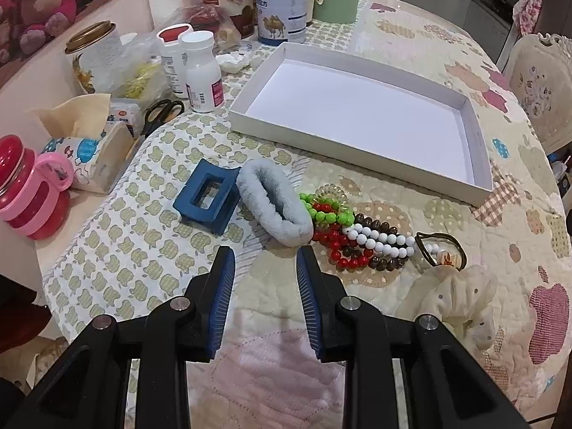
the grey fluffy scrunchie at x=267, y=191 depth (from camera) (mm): 232
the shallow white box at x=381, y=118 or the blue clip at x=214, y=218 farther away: shallow white box
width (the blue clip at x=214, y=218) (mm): 54
